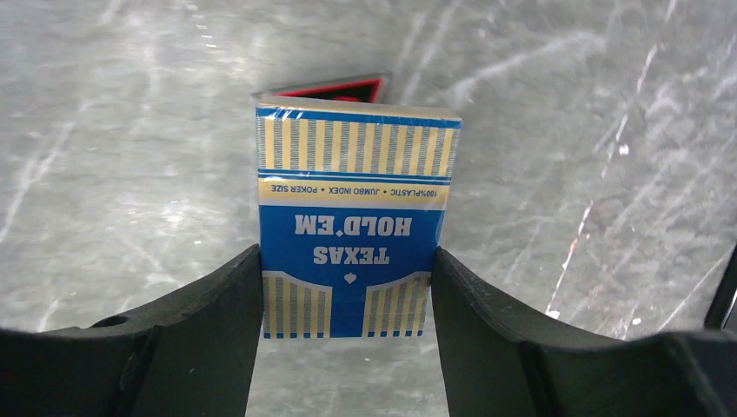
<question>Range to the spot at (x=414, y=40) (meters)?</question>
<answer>0.197 m</answer>
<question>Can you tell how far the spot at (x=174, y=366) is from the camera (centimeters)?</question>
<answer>7.1 cm</answer>
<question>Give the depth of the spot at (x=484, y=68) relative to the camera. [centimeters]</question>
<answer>20.8 cm</answer>
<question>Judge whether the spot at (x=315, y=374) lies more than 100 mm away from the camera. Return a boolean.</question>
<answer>true</answer>
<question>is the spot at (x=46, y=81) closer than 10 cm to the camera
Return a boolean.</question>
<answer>false</answer>
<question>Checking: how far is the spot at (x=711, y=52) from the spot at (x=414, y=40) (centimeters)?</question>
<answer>19.3 cm</answer>
